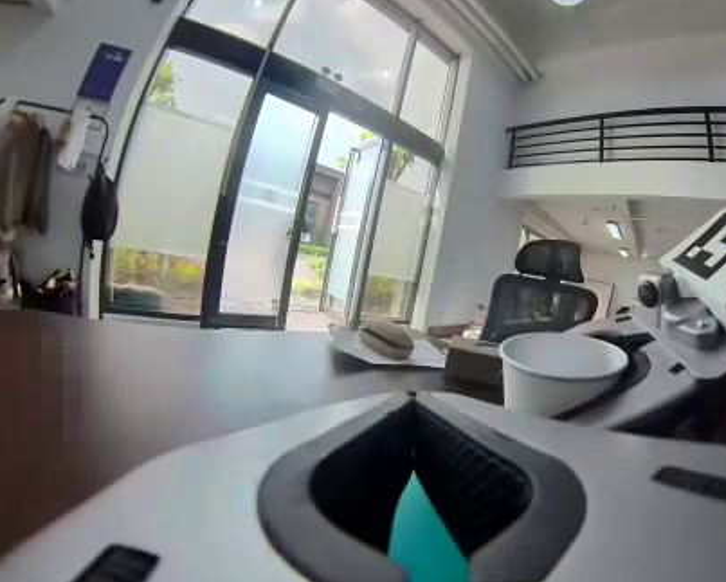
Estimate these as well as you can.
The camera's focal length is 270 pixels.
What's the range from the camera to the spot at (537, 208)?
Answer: 427cm.
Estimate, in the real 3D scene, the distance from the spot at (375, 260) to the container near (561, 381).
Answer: 328cm.
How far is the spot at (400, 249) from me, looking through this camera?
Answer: 352cm.
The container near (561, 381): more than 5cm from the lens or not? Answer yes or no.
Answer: Yes.
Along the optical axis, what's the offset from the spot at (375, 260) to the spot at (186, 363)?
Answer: -293cm.
